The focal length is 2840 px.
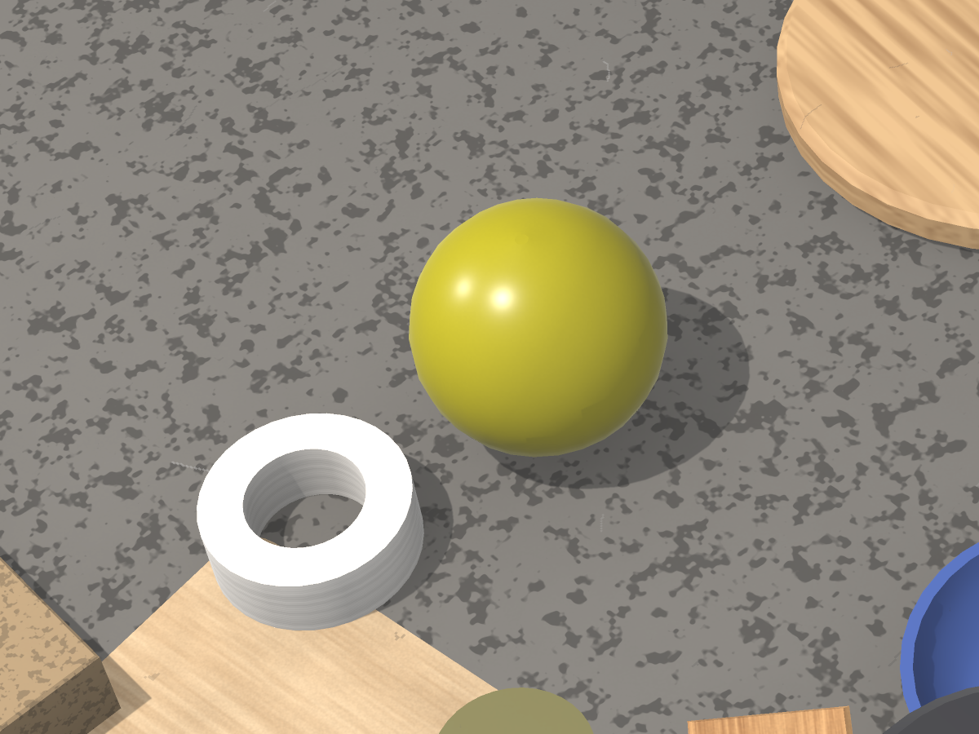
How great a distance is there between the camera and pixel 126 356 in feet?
2.601

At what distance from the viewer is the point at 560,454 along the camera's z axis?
2.392ft

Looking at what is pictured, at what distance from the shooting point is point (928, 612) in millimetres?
676

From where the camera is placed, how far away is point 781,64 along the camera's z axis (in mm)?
815

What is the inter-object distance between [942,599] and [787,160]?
6.82 inches

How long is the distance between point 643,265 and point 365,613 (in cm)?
11.3

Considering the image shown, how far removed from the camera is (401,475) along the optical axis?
72.6 cm

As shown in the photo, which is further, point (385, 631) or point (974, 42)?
point (974, 42)

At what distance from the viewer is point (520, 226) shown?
71.3 cm

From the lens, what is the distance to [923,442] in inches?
28.93

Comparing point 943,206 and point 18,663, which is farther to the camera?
point 943,206

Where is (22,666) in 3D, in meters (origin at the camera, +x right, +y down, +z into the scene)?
(-0.114, 0.073, 0.697)

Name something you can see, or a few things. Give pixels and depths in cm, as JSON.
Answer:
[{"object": "ball", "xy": [538, 327], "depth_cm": 70.0}]

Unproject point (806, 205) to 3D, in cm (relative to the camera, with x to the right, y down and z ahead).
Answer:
(8.9, -4.5, 79.5)

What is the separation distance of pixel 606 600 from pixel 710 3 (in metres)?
0.221

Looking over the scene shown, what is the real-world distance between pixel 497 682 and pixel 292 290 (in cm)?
15.0

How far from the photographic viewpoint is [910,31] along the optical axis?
815 mm
